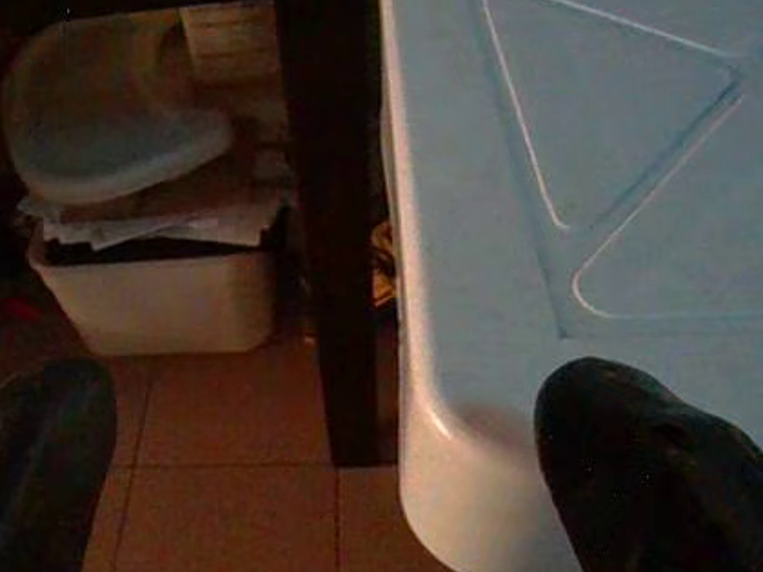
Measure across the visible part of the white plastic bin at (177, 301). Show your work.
Physical size ≈ 27.9 cm
Edge pixels: (51, 290), (274, 311)
Apparent size = sqrt((274 - 51)^2 + (311 - 290)^2) = 224 px
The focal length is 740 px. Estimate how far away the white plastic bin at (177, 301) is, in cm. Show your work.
Depth = focal length * physical size / apparent size = 740 * 27.9 / 224 = 92.2 cm
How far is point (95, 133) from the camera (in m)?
0.919
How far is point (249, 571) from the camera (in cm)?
83.3
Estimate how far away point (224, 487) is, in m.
0.889
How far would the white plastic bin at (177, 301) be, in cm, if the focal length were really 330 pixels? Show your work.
Depth = focal length * physical size / apparent size = 330 * 27.9 / 224 = 41.1 cm
